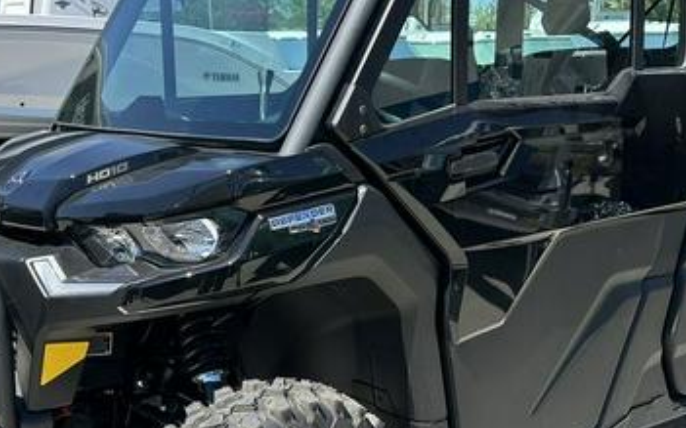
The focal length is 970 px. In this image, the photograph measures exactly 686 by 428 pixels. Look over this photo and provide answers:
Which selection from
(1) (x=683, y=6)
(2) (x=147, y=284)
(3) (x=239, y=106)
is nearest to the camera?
(2) (x=147, y=284)

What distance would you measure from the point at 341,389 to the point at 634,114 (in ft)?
4.00

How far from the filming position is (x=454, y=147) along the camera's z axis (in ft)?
8.44

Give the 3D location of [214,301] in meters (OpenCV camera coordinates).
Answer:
(-0.30, 0.21, 2.29)

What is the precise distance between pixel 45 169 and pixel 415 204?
0.96m

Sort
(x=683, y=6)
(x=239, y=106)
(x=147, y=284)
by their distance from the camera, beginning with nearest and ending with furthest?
(x=147, y=284) < (x=239, y=106) < (x=683, y=6)

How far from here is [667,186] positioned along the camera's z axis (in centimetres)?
309

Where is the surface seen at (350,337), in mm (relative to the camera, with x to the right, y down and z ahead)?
(21, 341, 2725)

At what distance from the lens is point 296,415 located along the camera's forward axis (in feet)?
7.71

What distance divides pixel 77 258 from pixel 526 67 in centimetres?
138

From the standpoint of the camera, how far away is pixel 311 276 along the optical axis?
7.82 feet

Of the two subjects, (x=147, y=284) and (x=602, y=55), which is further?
(x=602, y=55)

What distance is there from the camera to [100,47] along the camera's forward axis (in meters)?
3.28

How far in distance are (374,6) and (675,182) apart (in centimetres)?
125

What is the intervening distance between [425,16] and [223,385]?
3.63 feet

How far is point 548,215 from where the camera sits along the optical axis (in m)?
2.79

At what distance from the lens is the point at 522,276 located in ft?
9.05

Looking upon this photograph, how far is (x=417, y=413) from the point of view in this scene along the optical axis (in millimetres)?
2628

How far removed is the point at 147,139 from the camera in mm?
2652

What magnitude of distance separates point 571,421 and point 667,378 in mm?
514

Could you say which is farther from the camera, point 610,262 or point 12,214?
point 610,262

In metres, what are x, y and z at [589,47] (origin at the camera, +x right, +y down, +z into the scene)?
(0.76, -0.51, 2.99)

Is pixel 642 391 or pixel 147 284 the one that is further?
pixel 642 391
